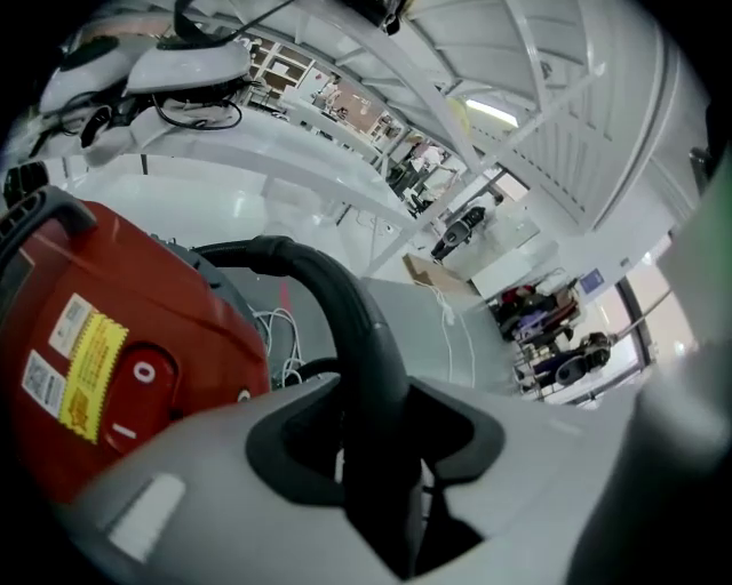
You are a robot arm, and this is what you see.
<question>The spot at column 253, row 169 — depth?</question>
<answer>~32.4 cm</answer>
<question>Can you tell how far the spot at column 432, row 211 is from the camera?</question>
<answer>~68.9 cm</answer>
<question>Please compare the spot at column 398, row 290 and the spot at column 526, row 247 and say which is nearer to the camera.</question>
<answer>the spot at column 398, row 290</answer>
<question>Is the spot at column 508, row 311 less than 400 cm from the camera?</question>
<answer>yes</answer>
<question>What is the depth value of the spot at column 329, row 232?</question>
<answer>~111.6 cm</answer>
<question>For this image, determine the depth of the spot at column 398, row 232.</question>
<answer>~272.1 cm</answer>
